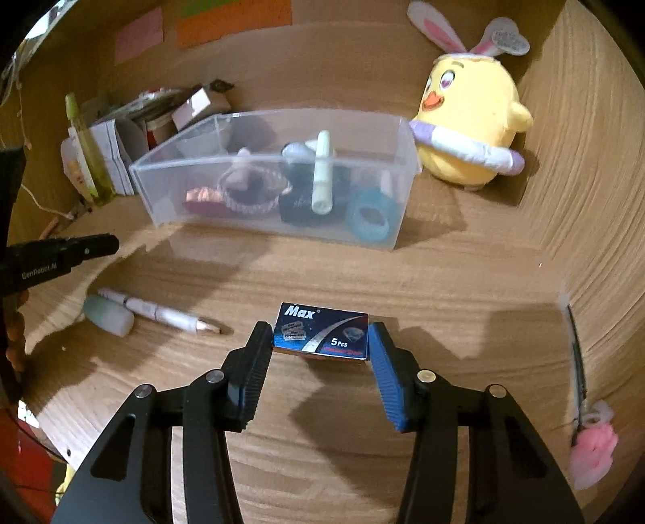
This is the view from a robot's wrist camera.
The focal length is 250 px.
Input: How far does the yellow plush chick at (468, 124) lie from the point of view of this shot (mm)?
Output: approximately 187 mm
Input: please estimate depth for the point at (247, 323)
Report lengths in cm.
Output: approximately 15.4 cm
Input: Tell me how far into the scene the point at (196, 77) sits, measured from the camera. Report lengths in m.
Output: approximately 0.303 m
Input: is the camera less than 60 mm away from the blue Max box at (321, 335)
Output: nope
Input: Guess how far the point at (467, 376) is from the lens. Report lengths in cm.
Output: approximately 12.0 cm
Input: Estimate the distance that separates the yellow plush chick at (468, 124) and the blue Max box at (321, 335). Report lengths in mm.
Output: approximately 243 mm
